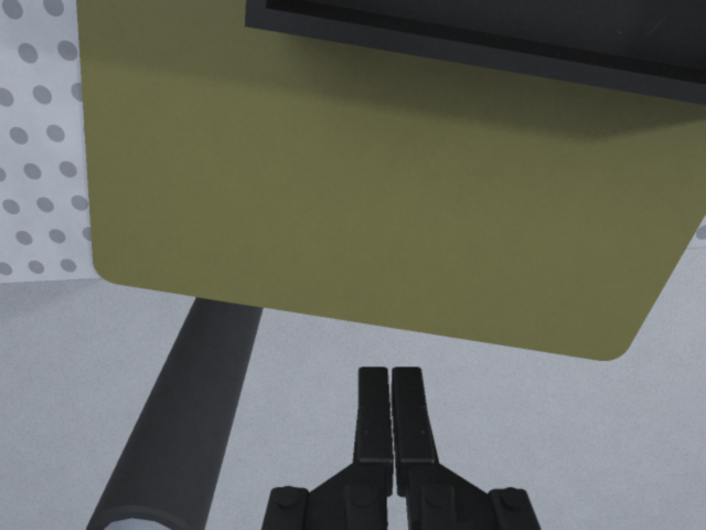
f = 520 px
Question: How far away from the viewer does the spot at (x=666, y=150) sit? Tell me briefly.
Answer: It's 27.8 centimetres away.

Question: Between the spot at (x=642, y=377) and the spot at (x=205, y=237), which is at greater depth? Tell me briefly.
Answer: Farther: the spot at (x=642, y=377)

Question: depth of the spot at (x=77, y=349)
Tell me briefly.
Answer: It's 128.0 centimetres away.

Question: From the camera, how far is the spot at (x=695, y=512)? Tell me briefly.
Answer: Looks like 158.5 centimetres.

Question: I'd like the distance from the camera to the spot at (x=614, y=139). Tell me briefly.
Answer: It's about 27.5 centimetres away.

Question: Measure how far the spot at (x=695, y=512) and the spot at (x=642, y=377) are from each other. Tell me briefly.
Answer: They're about 61.9 centimetres apart.

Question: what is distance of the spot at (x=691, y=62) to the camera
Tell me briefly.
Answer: Maybe 25.3 centimetres.

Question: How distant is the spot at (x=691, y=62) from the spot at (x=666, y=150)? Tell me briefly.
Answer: roughly 4.5 centimetres

